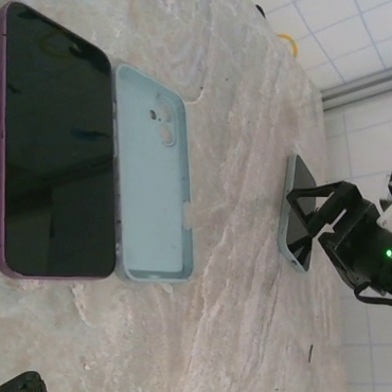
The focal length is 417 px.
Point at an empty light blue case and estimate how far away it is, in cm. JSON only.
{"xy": [154, 174], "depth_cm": 30.7}
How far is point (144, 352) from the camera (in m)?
0.28
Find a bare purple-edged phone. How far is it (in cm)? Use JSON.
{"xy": [56, 141], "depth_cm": 22.8}
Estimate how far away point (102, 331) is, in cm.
24.9
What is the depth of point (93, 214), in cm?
24.4
